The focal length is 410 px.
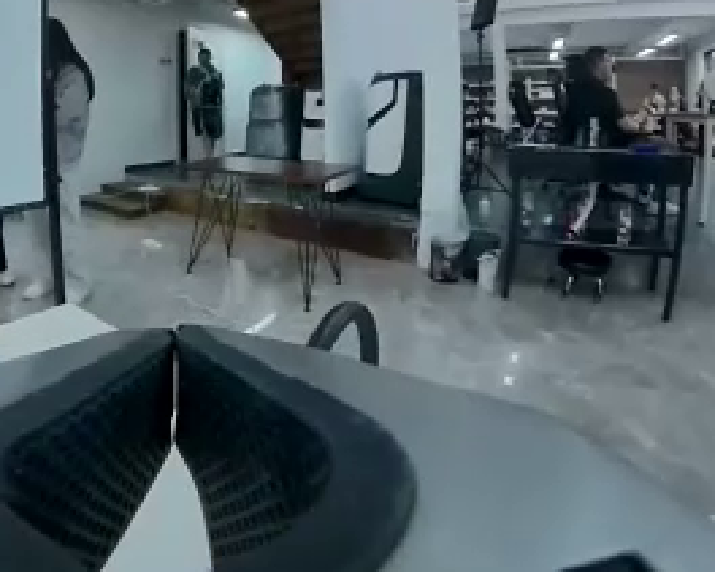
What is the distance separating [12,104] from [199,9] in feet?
16.023

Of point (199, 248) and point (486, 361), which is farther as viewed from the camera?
point (199, 248)

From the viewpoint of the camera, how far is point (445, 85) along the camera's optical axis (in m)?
2.679

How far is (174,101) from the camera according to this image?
471.0 cm

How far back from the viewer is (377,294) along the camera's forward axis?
8.828 feet

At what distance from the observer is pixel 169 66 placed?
4411 millimetres

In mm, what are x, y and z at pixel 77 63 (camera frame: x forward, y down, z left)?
(1525, -1076, 1379)

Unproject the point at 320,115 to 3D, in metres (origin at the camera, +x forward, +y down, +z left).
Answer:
(3.910, -1.648, 0.285)

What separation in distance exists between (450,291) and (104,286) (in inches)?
84.38

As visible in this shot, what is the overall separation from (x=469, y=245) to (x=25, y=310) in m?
2.723

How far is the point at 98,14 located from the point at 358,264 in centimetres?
396.4

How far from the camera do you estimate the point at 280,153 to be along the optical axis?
14.420 feet

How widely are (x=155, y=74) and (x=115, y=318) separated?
386.7cm

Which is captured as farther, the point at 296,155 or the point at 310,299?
the point at 296,155

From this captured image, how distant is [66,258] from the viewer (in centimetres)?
190.0

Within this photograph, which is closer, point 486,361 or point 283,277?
point 486,361

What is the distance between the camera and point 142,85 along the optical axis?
415.7 cm

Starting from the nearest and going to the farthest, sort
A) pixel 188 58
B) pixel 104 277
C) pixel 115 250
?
pixel 104 277 → pixel 115 250 → pixel 188 58

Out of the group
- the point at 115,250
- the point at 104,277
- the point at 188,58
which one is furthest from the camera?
the point at 188,58

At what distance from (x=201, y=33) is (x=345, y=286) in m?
3.974

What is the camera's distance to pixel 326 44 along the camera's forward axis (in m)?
3.018

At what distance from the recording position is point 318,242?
10.765 ft

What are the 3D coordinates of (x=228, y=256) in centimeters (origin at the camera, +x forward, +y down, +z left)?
(302.9, -19.1, 93.1)
